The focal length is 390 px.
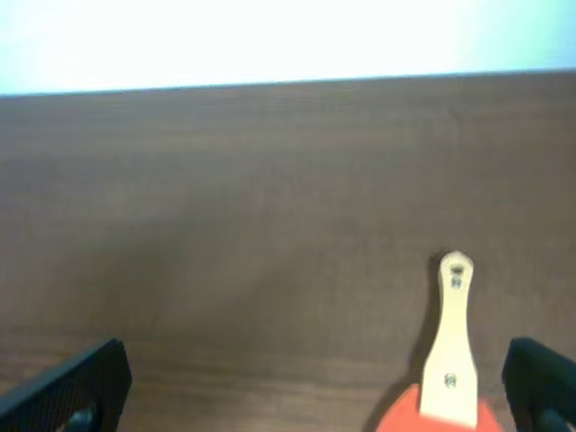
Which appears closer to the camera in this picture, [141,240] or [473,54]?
[141,240]

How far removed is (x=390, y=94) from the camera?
1.641 ft

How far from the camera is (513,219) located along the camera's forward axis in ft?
1.13

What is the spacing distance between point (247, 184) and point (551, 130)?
0.34 metres

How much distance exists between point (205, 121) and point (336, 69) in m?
0.19

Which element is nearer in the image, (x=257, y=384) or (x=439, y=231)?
(x=257, y=384)

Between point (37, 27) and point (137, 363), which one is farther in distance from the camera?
point (37, 27)

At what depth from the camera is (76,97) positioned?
0.59 m

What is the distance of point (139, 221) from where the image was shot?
1.327 ft

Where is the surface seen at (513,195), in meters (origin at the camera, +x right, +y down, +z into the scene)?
(0.219, -0.020, 0.364)

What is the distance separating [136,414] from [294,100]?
1.299 ft

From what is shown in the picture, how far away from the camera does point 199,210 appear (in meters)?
0.40

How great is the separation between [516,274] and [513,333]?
5.4cm

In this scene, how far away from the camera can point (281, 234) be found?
36.8 cm

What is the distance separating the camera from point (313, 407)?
26.4cm

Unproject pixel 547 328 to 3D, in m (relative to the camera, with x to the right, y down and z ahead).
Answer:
(0.193, 0.083, 0.276)

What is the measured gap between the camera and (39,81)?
1.959ft
